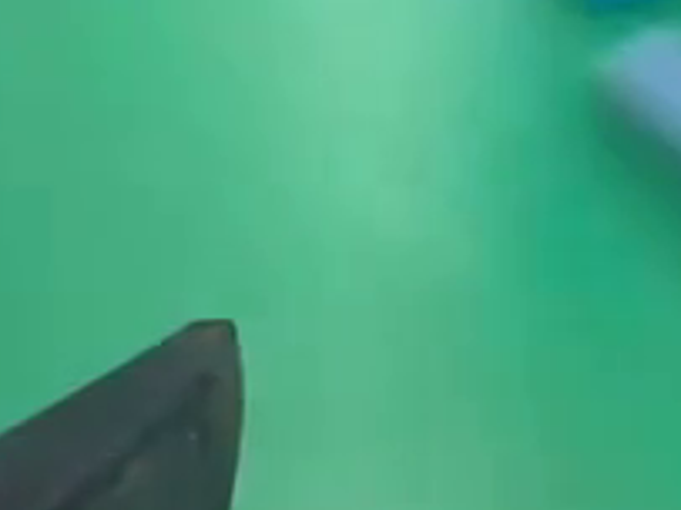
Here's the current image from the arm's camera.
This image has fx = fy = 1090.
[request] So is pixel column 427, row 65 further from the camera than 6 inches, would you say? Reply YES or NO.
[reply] YES.
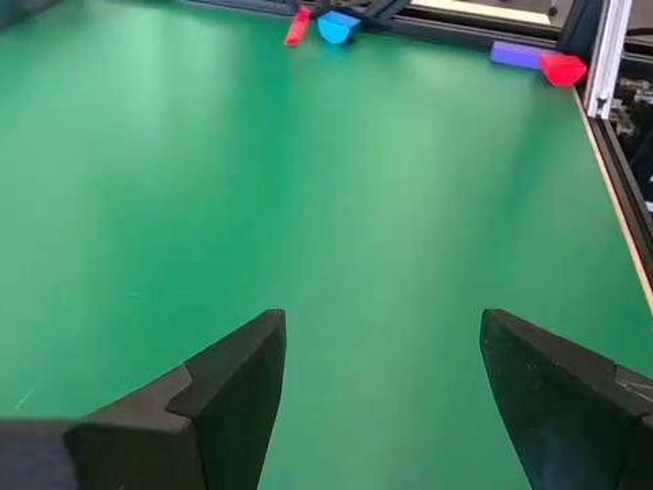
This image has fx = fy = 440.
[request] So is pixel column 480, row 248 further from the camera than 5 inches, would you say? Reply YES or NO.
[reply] YES.
